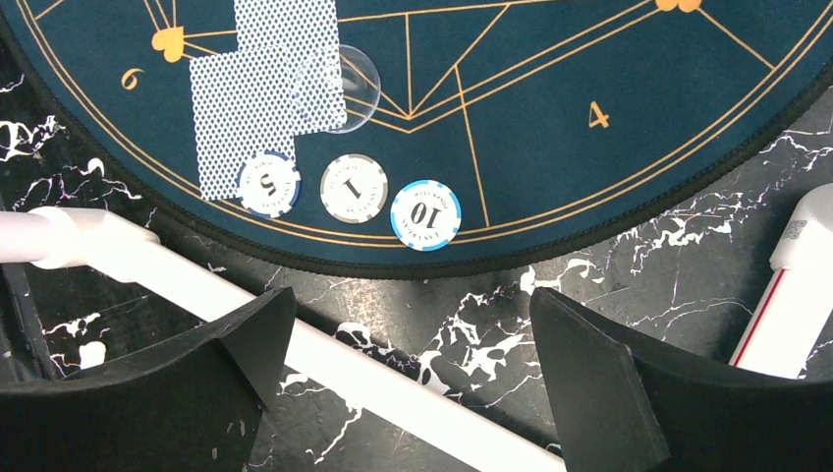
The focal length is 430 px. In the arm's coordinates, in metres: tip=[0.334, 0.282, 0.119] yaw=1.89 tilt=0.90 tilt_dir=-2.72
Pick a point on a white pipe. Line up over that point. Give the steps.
White pipe: pixel (102, 241)
Going straight down, the gripper lands at: (431, 276)
Offset right in the image ~ -0.185 m
Offset up in the image ~ 0.021 m
Image right, in the arm's axes = (cos(yaw), sin(yaw)) = (cos(1.89), sin(1.89)) = (-0.314, 0.949)
Image up, in the arm's axes = (-sin(yaw), cos(yaw)) = (-0.949, -0.314)
Move = offset right * image right + offset up * image up = -0.185 * (-0.314, 0.949) + 0.021 * (-0.949, -0.314) = (0.038, -0.182) m
Goal = tip + move = (0.334, 0.282) + (0.038, -0.182) = (0.372, 0.100) m
Length of the move = sqrt(0.038**2 + (-0.182)**2) = 0.186 m
Lined up before the move (within 0.02 m)? 0.186 >= 0.02, so no
